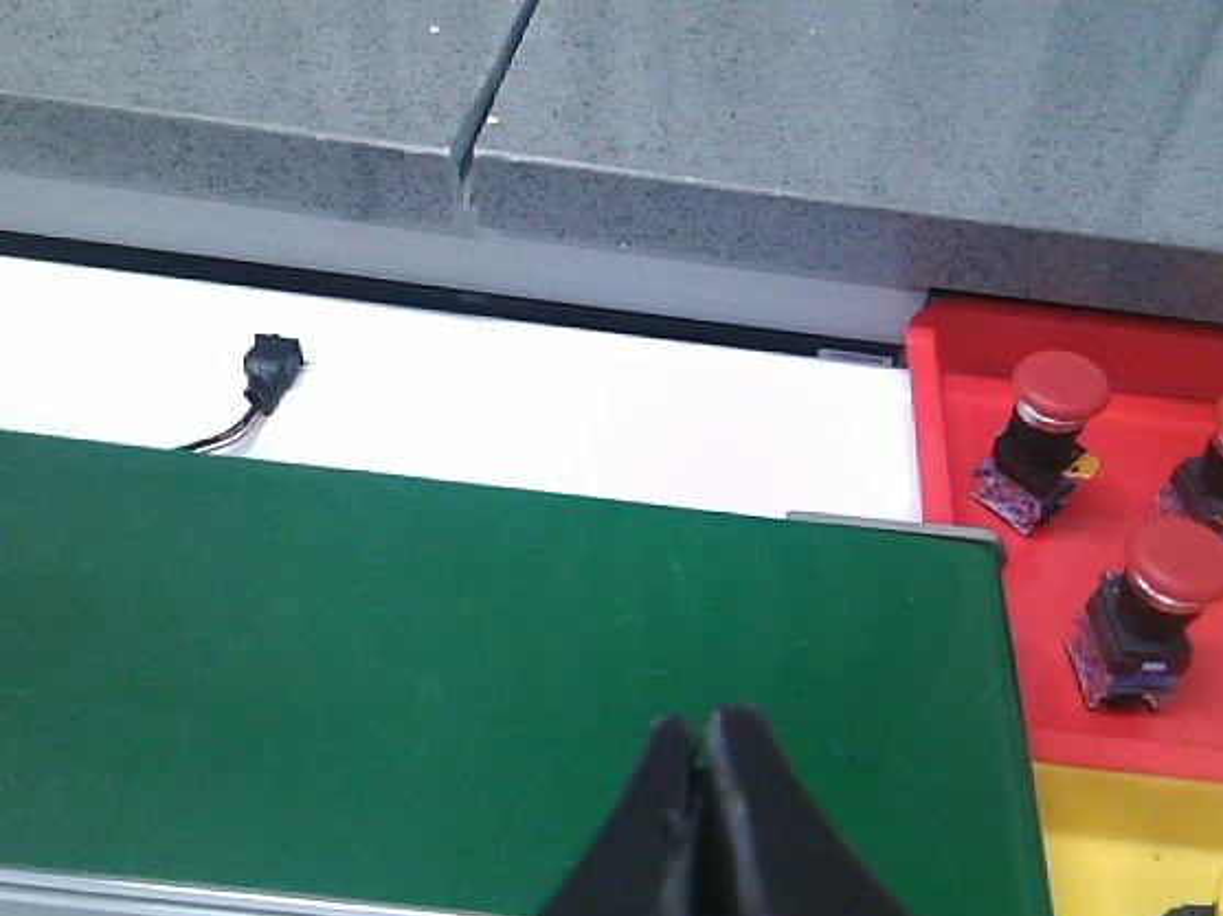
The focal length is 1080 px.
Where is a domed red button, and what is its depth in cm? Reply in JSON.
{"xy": [1061, 385], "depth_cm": 42.9}
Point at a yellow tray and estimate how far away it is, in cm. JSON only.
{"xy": [1138, 844], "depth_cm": 38.2}
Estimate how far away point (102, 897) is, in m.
0.28
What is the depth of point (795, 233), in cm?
48.8
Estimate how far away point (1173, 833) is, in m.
0.38
